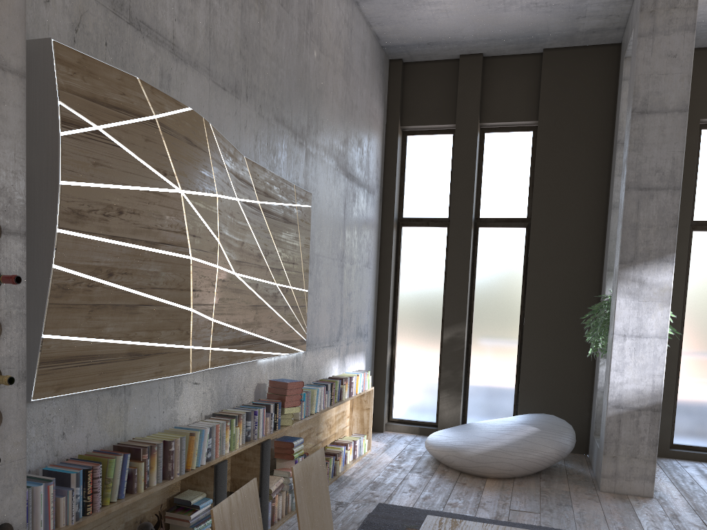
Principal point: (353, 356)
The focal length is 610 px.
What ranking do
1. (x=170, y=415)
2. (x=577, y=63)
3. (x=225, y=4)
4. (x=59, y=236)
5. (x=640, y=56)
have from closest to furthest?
(x=59, y=236), (x=170, y=415), (x=225, y=4), (x=640, y=56), (x=577, y=63)

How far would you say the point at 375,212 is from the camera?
319 inches

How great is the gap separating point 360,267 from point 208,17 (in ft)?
13.1

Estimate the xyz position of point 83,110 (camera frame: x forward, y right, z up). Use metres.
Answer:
(2.59, -1.16, 1.05)

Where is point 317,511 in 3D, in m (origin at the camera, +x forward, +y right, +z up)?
(2.49, -0.15, -0.64)

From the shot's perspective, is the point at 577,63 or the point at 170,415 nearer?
the point at 170,415

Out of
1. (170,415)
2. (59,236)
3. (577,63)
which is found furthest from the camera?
(577,63)

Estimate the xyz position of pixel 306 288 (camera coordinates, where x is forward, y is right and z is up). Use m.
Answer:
(5.81, -0.45, 0.65)

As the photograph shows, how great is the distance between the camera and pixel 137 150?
2.86 meters

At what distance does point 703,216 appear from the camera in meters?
7.71

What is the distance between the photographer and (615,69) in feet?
24.4

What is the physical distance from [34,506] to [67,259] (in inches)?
41.0

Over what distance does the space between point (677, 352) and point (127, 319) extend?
704 centimetres

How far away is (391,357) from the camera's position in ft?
28.8

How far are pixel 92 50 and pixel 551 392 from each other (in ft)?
21.6

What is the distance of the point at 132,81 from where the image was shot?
285cm

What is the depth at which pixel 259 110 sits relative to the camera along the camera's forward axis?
15.4ft

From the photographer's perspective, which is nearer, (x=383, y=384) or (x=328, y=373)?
(x=328, y=373)

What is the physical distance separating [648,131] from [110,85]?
513 centimetres

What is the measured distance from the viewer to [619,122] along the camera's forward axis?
6.97m

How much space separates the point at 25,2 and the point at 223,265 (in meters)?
1.91

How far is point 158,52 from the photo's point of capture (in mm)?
3443
